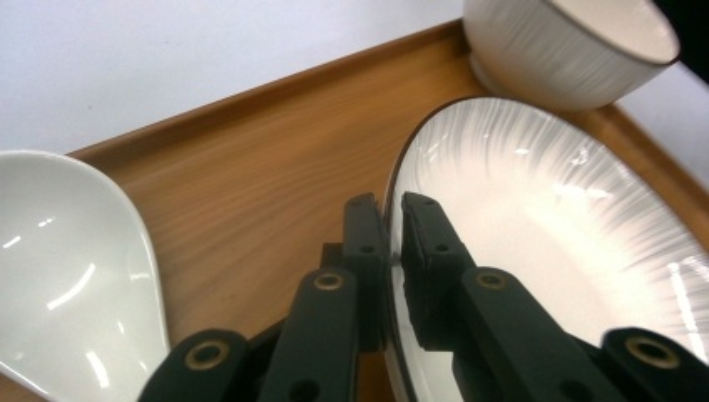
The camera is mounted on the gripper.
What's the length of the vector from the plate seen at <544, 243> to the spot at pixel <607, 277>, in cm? 3.1
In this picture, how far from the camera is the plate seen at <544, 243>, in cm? 16.9
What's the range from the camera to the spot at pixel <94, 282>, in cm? 9.2
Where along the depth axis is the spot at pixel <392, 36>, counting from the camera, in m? 0.217
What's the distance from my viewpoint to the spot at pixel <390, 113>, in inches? 7.0
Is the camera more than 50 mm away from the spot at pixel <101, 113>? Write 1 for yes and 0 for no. 1
